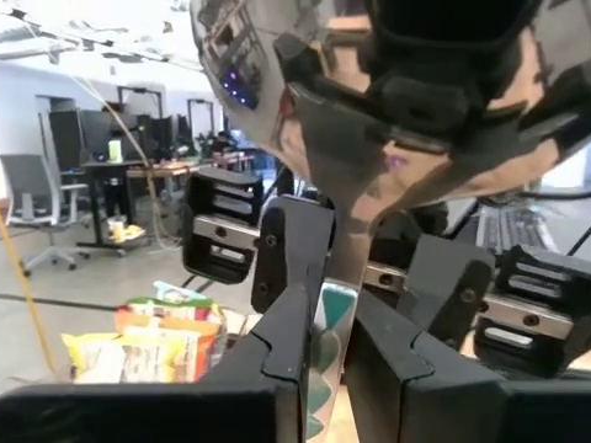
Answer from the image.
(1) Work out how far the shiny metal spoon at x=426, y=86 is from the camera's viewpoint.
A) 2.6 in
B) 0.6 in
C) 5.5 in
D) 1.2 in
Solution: A) 2.6 in
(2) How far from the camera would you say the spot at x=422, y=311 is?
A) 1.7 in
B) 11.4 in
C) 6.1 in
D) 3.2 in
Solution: C) 6.1 in
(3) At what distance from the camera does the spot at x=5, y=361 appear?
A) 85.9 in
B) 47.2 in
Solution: A) 85.9 in
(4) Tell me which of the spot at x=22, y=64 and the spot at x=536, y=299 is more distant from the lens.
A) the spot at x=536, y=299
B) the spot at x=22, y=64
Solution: B) the spot at x=22, y=64
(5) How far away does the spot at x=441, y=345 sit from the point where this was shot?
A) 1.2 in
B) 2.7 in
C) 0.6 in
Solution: B) 2.7 in
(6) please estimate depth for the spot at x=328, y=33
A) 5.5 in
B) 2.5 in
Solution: B) 2.5 in
